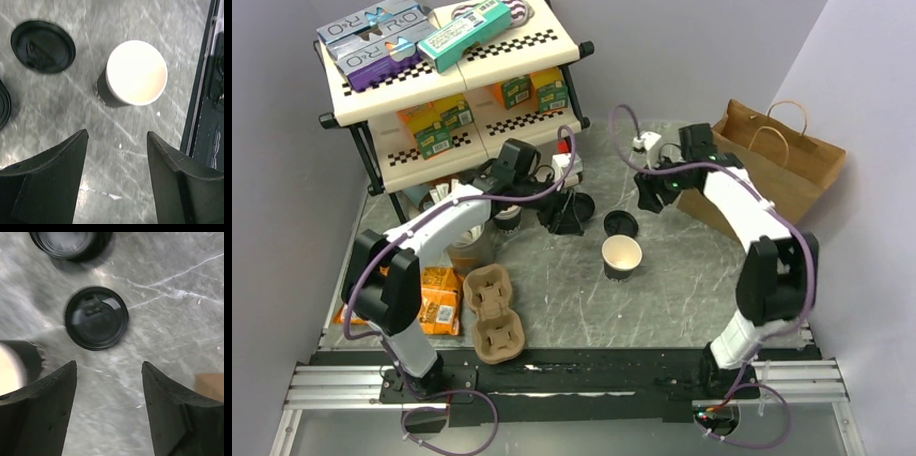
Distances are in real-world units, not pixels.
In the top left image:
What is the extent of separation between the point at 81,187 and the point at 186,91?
0.298 m

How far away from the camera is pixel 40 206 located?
0.234 ft

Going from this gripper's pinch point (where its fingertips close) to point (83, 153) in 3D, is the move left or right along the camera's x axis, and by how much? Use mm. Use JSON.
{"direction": "left", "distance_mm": 25}

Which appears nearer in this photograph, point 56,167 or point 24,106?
point 56,167

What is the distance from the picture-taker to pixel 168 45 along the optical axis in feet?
1.329

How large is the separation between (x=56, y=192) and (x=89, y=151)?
0.225 meters

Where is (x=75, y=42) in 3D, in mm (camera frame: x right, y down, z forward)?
(-65, -122, 325)

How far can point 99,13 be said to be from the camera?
351 millimetres

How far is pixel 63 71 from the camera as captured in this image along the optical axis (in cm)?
31.0

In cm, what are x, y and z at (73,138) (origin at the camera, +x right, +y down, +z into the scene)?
(-2.6, 1.8, 12.3)

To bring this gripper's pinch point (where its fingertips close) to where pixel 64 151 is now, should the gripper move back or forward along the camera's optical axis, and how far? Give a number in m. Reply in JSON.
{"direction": "back", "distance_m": 0.050}

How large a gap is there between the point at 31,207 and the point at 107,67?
0.588ft

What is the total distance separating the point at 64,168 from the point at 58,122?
21.0 cm

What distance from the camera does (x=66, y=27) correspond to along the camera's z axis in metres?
0.324

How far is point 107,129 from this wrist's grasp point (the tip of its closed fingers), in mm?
177

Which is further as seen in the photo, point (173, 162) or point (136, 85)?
point (136, 85)

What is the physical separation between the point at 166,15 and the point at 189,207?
450mm

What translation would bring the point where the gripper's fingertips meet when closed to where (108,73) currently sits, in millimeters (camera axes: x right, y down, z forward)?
(-8, -65, 72)

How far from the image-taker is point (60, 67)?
304 mm

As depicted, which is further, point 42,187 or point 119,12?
point 119,12

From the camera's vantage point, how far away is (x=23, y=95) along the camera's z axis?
284mm

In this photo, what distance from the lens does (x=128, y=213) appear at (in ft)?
1.048

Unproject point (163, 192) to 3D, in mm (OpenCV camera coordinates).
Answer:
(26, 40, 88)

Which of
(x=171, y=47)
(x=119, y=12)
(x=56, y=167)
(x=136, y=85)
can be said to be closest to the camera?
(x=56, y=167)

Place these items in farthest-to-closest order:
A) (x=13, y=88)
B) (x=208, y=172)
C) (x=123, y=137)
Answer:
(x=123, y=137)
(x=13, y=88)
(x=208, y=172)

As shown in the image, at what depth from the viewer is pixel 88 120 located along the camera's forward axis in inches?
12.44
